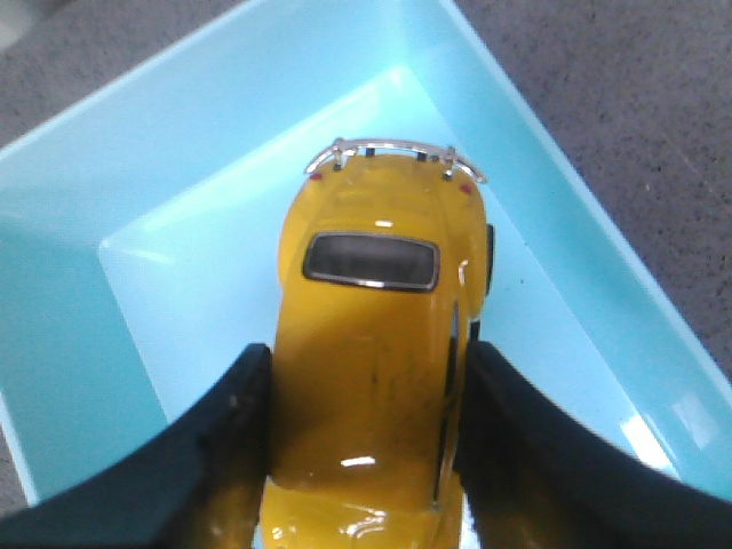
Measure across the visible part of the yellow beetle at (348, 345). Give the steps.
Actual span ~ 3.6 cm
Opposite edges: (275, 340), (466, 353)
Apparent span = sqrt((466 - 275)**2 + (353 - 340)**2) = 191 px
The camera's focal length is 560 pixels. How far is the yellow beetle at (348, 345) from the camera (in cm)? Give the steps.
Depth = focal length * actual span / apparent span = 560 * 3.6 / 191 = 10.6 cm
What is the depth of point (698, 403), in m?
0.196
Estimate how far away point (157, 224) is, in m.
0.326
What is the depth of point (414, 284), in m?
0.104
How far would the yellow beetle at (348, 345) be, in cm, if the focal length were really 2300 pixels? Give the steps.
Depth = focal length * actual span / apparent span = 2300 * 3.6 / 191 = 43.4 cm
